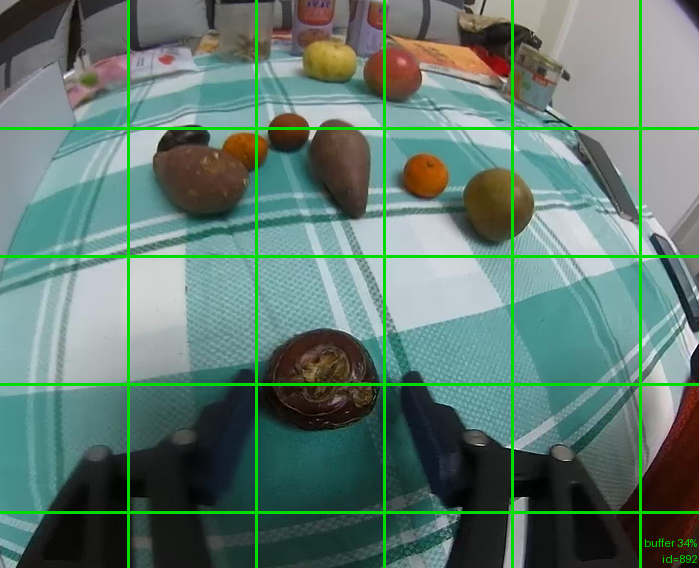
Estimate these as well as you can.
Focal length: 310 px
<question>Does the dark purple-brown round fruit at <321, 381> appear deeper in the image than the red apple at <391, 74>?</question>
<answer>no</answer>
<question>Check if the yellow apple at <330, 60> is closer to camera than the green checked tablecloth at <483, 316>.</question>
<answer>no</answer>
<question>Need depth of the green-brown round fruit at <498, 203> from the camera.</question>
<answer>0.171m from the camera.</answer>
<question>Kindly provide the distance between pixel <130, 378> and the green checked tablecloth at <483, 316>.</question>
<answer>It's about 0.181m.</answer>
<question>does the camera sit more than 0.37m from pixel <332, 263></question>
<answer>no</answer>
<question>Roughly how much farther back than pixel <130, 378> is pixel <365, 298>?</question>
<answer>Roughly 0.044m.</answer>
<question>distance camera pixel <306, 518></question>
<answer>0.092m from the camera.</answer>
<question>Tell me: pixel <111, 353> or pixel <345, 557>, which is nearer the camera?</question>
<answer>Should be pixel <345, 557>.</answer>
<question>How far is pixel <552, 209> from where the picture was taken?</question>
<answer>Somewhere near 0.246m.</answer>
